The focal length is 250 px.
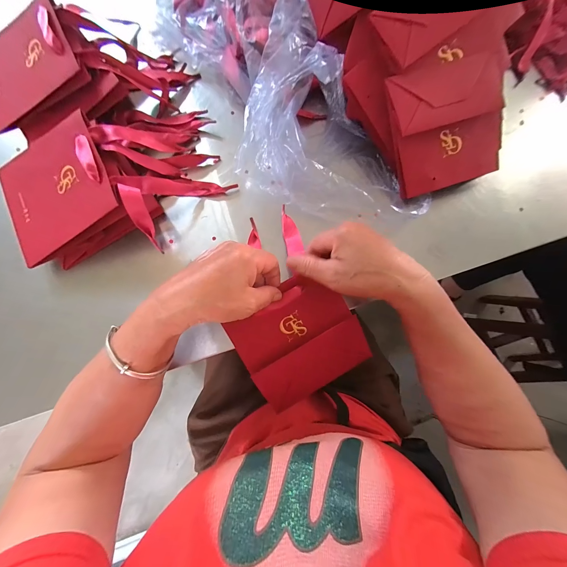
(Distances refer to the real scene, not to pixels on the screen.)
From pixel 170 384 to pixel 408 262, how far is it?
1.096 meters

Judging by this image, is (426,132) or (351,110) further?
(351,110)

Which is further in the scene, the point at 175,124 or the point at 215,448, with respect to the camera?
the point at 215,448

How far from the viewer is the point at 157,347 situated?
214 mm

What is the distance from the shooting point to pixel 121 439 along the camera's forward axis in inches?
9.34

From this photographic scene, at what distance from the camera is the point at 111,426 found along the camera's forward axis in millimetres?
225

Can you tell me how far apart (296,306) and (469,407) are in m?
0.187

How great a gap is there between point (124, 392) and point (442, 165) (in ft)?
1.430

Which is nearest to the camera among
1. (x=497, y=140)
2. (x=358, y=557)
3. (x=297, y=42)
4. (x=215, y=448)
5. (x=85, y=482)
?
(x=358, y=557)

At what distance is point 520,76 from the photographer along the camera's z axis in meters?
0.392

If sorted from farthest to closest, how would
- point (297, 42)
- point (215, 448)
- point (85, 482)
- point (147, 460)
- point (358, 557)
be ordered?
point (147, 460) > point (215, 448) > point (297, 42) > point (85, 482) > point (358, 557)

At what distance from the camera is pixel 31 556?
0.545 feet

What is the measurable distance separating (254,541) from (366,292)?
0.723 ft

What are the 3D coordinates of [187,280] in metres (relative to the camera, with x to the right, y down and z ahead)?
(-0.081, -0.003, 0.209)

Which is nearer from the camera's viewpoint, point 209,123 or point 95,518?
point 95,518

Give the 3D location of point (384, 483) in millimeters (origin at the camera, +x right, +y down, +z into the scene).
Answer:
(82, 163, 201)

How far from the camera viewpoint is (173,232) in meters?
0.327

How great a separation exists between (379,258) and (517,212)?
0.892 feet

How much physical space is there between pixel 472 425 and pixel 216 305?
0.847 feet

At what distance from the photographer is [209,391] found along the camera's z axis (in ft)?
1.423

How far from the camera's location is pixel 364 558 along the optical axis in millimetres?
172

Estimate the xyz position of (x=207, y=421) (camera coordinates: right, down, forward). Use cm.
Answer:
(-12.9, 23.3, 41.8)

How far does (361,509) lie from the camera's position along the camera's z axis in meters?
0.190
